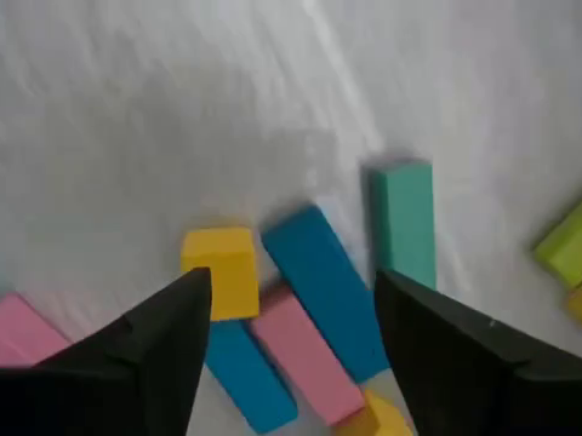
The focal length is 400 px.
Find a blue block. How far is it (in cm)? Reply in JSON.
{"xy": [302, 244], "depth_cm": 18.1}
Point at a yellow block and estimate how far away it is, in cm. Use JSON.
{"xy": [218, 250], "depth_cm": 16.2}
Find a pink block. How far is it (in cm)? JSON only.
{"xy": [284, 328], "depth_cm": 18.9}
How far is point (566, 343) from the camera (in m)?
0.22
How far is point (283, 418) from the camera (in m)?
0.20
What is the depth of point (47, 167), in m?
0.17
